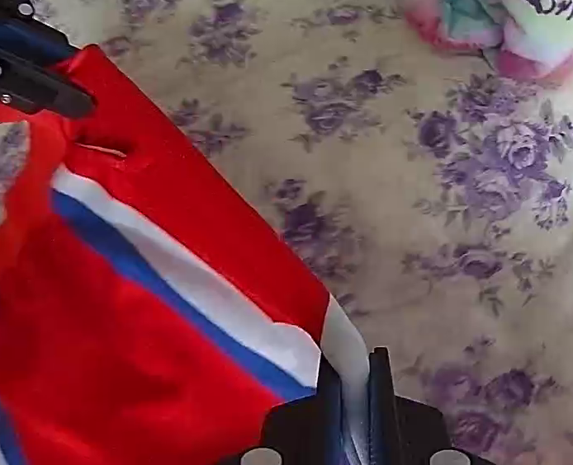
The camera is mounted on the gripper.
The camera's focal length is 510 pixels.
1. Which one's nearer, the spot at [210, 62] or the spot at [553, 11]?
spot at [553, 11]
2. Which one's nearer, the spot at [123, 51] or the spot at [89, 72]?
spot at [89, 72]
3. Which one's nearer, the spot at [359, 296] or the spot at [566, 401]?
spot at [566, 401]
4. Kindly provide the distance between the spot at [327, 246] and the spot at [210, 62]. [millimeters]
141
